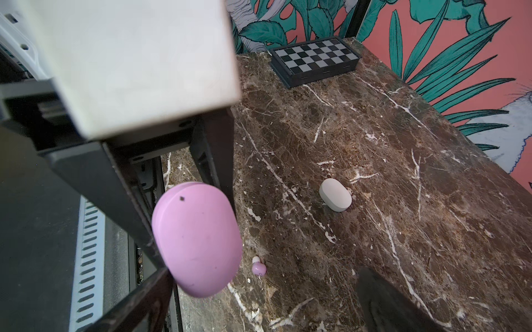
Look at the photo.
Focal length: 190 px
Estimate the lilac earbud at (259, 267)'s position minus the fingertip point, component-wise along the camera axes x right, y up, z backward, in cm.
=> (-0.6, -8.2, -18.2)
